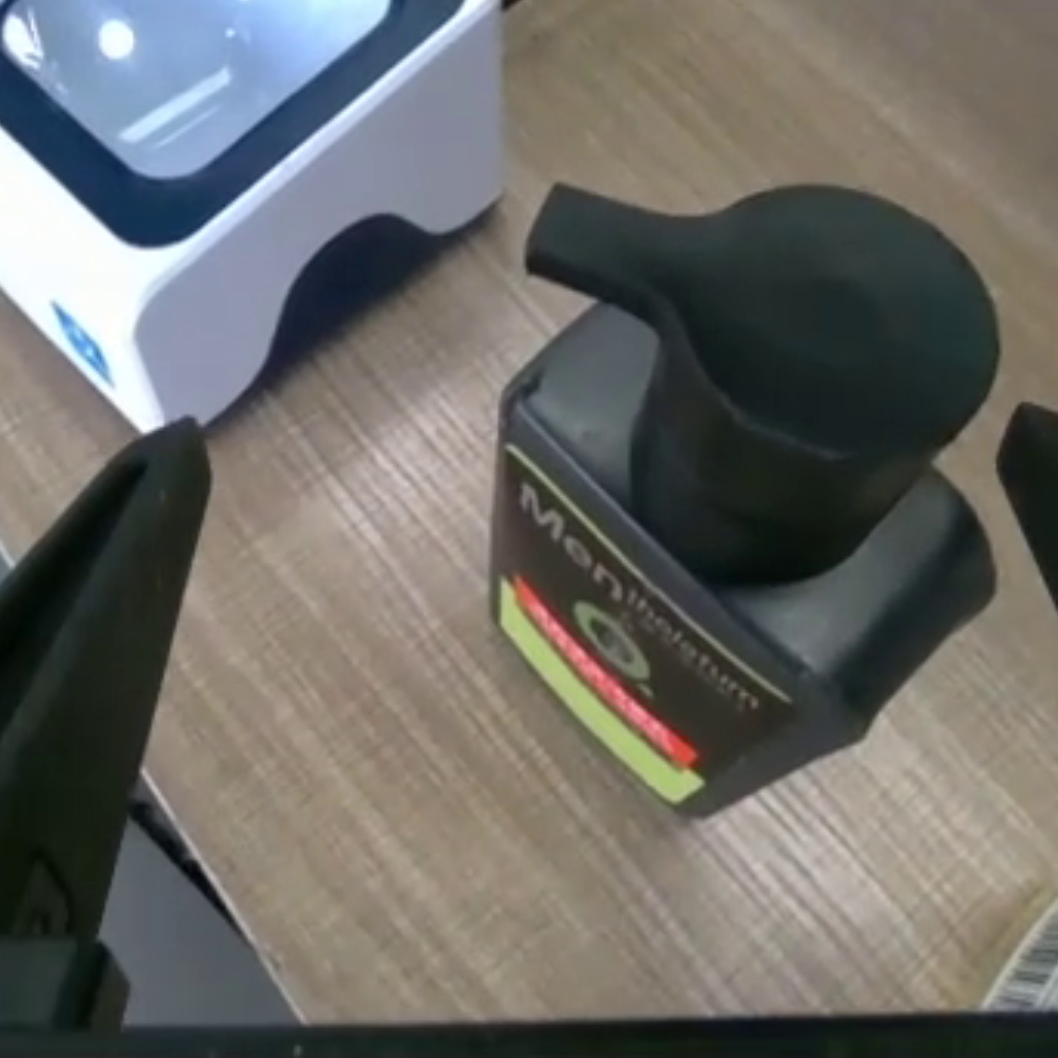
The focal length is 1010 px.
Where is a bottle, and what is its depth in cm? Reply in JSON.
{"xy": [740, 552], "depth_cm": 11.4}
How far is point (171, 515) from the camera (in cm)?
10.7
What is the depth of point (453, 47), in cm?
20.4
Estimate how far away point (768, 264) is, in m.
0.094
